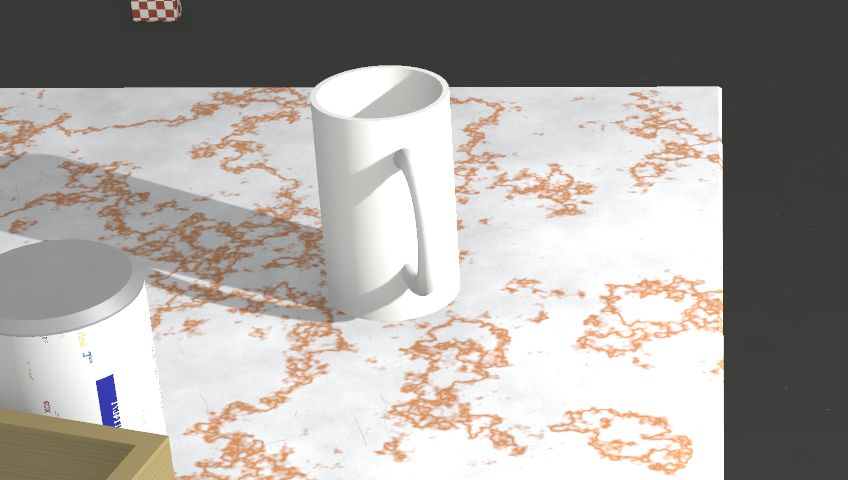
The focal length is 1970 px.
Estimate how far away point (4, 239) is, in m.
1.05
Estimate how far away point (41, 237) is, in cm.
105.5
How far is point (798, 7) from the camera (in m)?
2.97
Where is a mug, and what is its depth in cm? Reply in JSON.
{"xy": [386, 191], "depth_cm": 92.1}
